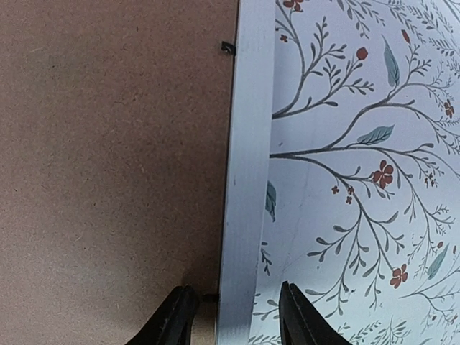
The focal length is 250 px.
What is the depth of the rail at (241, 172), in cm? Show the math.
Real span ≈ 1.6 cm
Edges: (227, 171), (267, 174)
Apparent span = √((267 − 227)² + (174 − 171)²) = 40 px
Distance from the camera = focal length × real span ÷ apparent span = 250 × 1.6 ÷ 40 = 10.0 cm
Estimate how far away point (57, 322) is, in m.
0.086
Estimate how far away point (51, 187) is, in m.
0.083
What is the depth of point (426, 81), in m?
0.122
